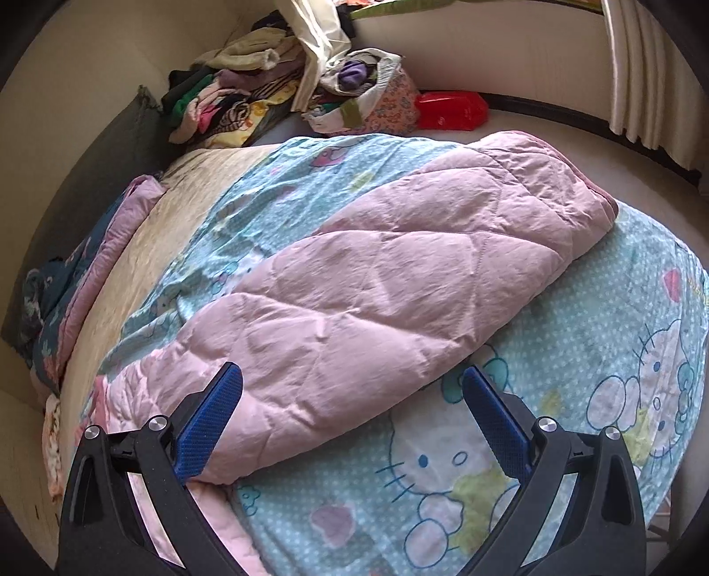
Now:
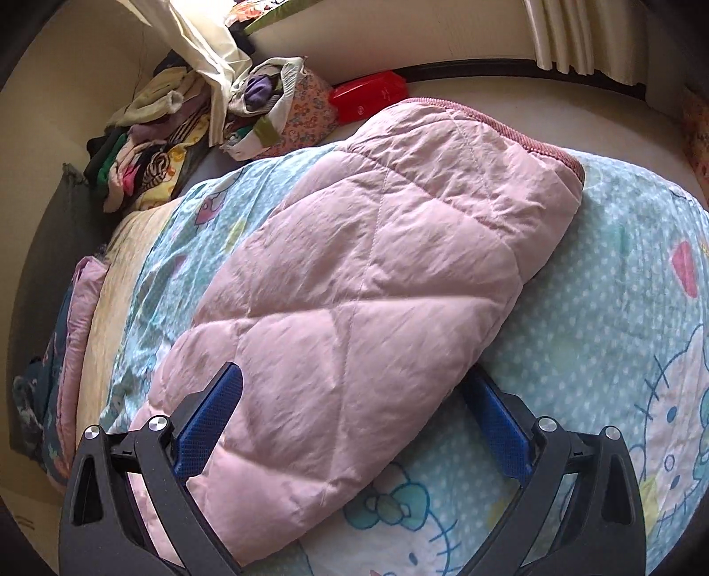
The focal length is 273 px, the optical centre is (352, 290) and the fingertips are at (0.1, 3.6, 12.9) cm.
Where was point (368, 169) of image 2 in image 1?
[495, 166]
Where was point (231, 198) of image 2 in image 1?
[357, 154]
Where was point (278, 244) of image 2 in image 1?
[430, 190]
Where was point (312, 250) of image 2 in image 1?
[460, 199]
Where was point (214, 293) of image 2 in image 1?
[357, 211]
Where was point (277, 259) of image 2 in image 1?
[431, 198]
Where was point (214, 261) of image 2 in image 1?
[336, 196]
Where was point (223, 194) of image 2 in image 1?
[346, 150]
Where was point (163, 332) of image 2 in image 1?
[255, 244]
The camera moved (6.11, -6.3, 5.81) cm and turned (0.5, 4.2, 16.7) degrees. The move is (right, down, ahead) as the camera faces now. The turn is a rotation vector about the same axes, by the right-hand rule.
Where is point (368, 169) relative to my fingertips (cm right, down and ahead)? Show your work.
Match in image 1: (495, 166)
Lens distortion: too large to triangulate
Estimated depth ≈ 13.5 cm
Right of the camera ≈ 0.8 cm
Down from the camera ≈ -6.5 cm
Offset = (right, down, depth) - fingertips = (0.8, -6.5, 13.5) - (0.1, 3.6, 12.9) = (0.7, -10.1, 0.6) cm
Would the fingertips close on that exact spot? no
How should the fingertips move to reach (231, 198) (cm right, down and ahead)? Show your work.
Match in image 1: (357, 154)
Lens distortion: too large to triangulate
Estimated depth ≈ 25.6 cm
Right of the camera ≈ -12.9 cm
Down from the camera ≈ -9.8 cm
Offset = (right, down, depth) - fingertips = (-12.9, -9.8, 25.6) - (0.1, 3.6, 12.9) = (-13.0, -13.4, 12.7) cm
Would the fingertips close on that exact spot? no
